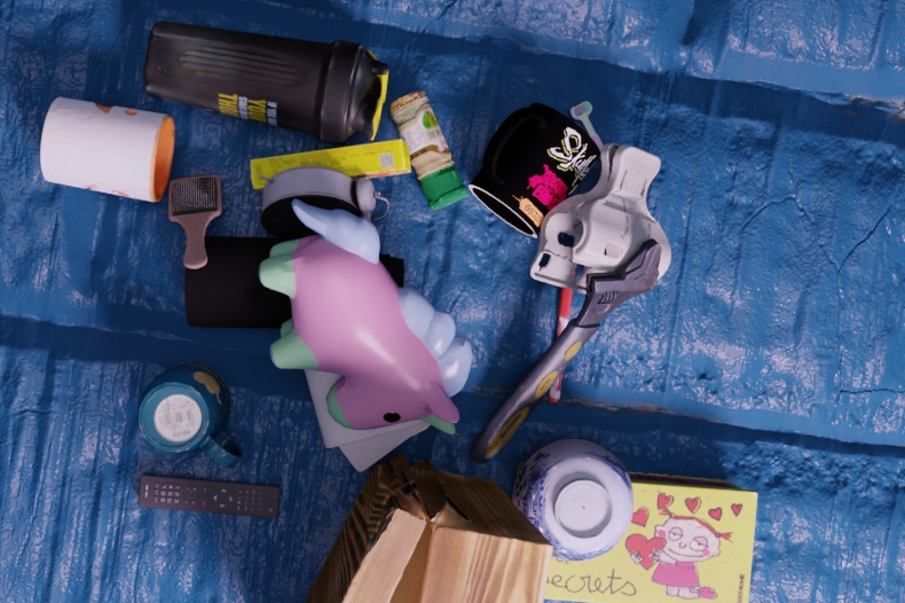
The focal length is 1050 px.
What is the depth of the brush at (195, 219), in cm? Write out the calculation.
Opposite edges: (193, 175), (198, 269)
Physical size across the view ~ 8.6 cm
Size in the image = sqrt((198 - 193)**2 + (269 - 175)**2) = 94 px
Distance from the camera = focal length * physical size / size in the image = 1050 * 8.6 / 94 = 96.1 cm
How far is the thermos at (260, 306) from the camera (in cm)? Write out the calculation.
Opposite edges: (184, 280), (404, 284)
Physical size across the view ~ 20.7 cm
Size in the image = sqrt((404 - 184)**2 + (284 - 280)**2) = 220 px
Distance from the camera = focal length * physical size / size in the image = 1050 * 20.7 / 220 = 98.8 cm
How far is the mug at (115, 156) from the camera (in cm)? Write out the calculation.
Opposite edges: (41, 136), (173, 158)
Physical size across the view ~ 12.5 cm
Size in the image = sqrt((173 - 41)**2 + (158 - 136)**2) = 134 px
Distance from the camera = focal length * physical size / size in the image = 1050 * 12.5 / 134 = 97.9 cm
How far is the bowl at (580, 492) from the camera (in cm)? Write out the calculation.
Opposite edges: (573, 438), (573, 561)
Physical size across the view ~ 11.1 cm
Size in the image = 561 - 438 = 123 px
Distance from the camera = focal length * physical size / size in the image = 1050 * 11.1 / 123 = 94.8 cm
